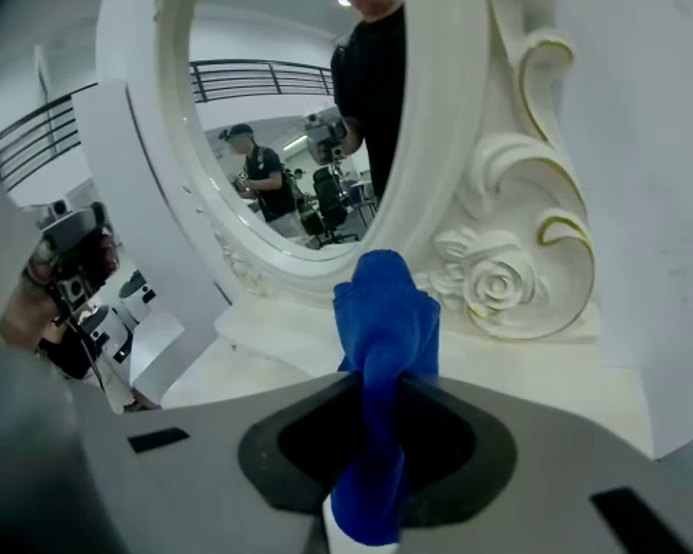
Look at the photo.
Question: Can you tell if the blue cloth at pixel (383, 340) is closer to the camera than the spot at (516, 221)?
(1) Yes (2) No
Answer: 1

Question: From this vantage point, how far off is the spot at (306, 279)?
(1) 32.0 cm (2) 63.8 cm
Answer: 1

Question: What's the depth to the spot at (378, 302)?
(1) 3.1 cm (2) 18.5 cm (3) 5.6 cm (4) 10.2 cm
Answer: 4

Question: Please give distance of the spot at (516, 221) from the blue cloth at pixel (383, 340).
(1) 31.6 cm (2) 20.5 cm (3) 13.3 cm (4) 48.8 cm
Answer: 3

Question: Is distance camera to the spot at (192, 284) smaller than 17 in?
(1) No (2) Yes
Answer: 1

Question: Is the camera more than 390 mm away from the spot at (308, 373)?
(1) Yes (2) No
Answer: 2

